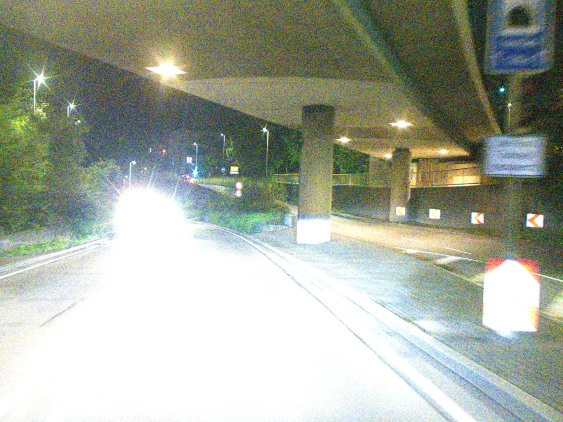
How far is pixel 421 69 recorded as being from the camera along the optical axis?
74.8 feet

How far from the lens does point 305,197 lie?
26.9 metres

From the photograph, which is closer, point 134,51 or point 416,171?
point 134,51

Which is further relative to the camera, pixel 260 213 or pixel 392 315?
pixel 260 213

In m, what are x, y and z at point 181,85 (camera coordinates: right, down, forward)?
(-3.50, -4.18, 22.97)

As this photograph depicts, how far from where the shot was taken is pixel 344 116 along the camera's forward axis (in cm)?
2942

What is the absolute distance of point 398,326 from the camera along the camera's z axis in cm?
877

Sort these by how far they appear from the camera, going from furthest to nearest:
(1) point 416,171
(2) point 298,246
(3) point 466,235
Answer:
1. (1) point 416,171
2. (3) point 466,235
3. (2) point 298,246

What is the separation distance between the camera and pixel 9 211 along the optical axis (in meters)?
19.6

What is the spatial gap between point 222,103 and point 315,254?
8.96m

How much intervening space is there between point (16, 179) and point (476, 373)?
15.3 metres

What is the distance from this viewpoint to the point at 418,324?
337 inches

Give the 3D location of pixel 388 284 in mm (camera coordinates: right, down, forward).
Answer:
(2004, 1329, 12638)

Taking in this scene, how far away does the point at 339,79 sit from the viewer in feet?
66.9

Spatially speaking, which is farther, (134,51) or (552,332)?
(134,51)

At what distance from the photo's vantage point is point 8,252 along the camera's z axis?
61.8 ft

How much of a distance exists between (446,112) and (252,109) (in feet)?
33.5

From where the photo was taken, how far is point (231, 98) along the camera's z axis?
2557 cm

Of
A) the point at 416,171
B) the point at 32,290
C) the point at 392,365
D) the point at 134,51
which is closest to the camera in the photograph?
the point at 392,365

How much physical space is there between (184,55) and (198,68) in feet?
5.93

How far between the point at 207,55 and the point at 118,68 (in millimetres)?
3771

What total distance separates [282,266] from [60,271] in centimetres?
604

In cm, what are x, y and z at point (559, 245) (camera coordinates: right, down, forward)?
(984, 117, 2422)
